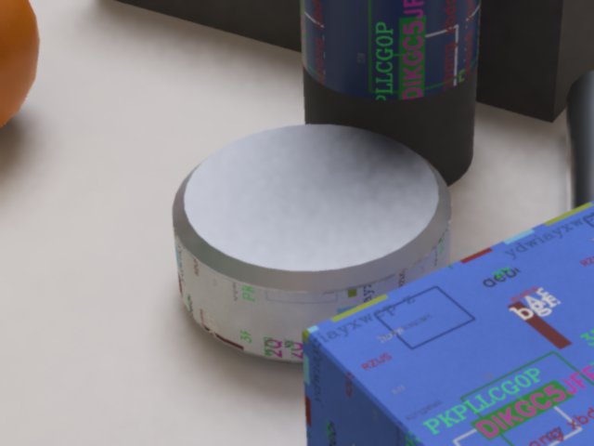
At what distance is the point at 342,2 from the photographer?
438 mm

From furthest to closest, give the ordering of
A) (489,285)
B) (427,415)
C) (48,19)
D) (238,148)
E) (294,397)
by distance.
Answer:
1. (48,19)
2. (238,148)
3. (294,397)
4. (489,285)
5. (427,415)

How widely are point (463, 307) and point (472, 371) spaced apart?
0.071 ft

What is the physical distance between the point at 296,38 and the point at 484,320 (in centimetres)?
26.5

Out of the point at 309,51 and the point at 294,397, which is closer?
the point at 294,397

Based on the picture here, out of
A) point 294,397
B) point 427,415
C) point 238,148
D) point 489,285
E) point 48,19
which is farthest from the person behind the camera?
point 48,19

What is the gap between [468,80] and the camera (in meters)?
0.466

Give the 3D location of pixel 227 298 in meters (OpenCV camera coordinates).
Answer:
(-0.020, 0.022, 0.402)

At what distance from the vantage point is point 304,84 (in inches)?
18.80

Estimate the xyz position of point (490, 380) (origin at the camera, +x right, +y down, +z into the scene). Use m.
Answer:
(0.041, 0.034, 0.298)

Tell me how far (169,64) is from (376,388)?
0.942 ft

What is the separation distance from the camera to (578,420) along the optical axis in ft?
0.943

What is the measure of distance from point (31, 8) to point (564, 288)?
10.03 inches

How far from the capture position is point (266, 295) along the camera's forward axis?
0.393 meters

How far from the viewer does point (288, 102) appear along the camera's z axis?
531mm

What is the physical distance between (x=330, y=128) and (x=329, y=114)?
18 mm

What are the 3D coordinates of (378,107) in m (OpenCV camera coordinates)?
(0.027, -0.038, 0.456)

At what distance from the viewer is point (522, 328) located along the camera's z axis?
1.021ft

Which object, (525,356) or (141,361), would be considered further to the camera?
(141,361)

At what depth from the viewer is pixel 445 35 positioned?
17.51 inches

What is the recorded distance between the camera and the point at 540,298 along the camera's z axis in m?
0.319

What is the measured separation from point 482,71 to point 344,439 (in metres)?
0.235
